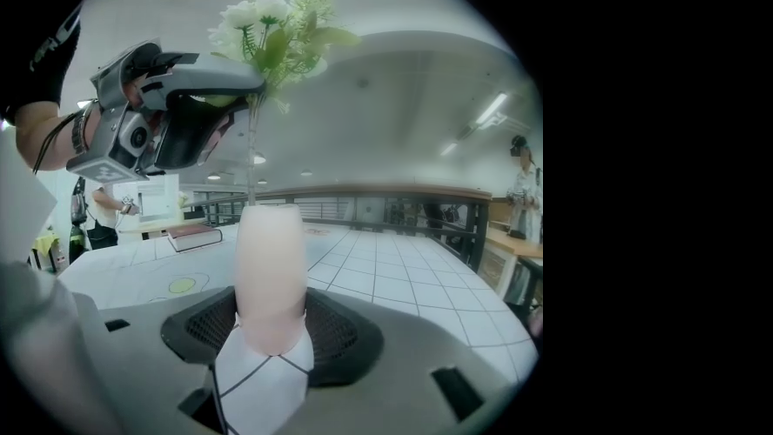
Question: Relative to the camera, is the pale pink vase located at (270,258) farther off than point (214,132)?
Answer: No.

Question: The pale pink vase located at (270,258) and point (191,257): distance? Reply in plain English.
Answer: Straight-line distance, the pale pink vase located at (270,258) to point (191,257): 0.302m.

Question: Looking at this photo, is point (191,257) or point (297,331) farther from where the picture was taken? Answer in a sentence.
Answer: Ranking point (191,257) and point (297,331) by depth, the farther comes out as point (191,257).

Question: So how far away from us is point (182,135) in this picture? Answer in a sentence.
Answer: Measured from the camera, point (182,135) is 0.100m away.

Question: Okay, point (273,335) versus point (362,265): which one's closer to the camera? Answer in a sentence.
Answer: Point (273,335) and point (362,265) differ in depth, and the closer of them is point (273,335).

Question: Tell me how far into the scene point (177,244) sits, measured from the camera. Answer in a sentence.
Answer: From where the picture was taken, point (177,244) is about 0.332m away.

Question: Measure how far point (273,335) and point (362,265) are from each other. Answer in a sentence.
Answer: Going straight from point (273,335) to point (362,265) covers 0.239m.

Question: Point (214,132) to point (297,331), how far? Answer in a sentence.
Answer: The actual distance between point (214,132) and point (297,331) is close to 0.200m.

